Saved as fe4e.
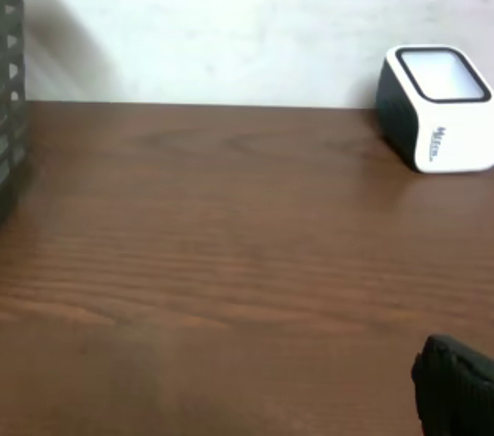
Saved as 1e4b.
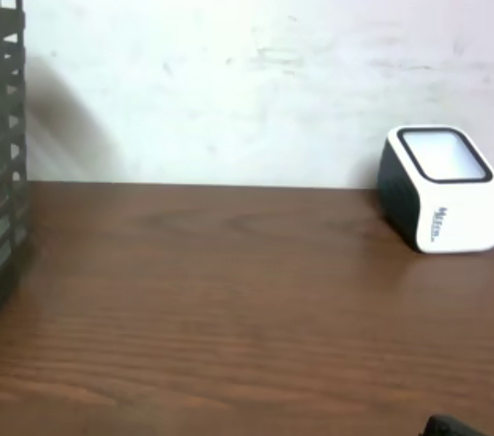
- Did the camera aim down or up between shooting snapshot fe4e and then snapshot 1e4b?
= up
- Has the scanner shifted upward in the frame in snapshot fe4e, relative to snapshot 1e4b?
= yes
